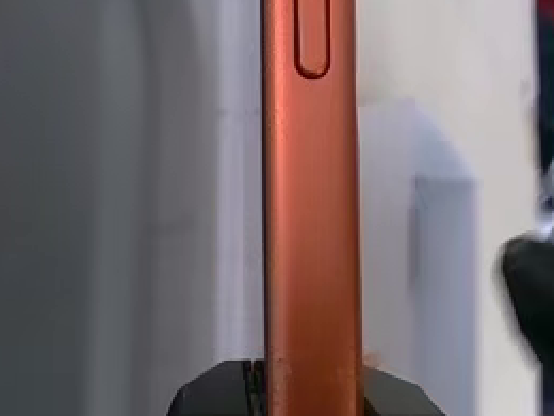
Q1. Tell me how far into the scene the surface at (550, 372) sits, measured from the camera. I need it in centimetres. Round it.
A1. Roughly 17 cm from the viewpoint.

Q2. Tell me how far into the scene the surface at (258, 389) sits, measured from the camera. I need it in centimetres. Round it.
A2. Roughly 8 cm from the viewpoint.

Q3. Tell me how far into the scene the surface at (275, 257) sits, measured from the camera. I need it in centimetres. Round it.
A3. Roughly 8 cm from the viewpoint.

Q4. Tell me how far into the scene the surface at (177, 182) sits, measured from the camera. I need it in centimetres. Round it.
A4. Roughly 17 cm from the viewpoint.

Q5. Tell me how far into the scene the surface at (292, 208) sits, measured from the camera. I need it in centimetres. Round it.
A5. Roughly 8 cm from the viewpoint.

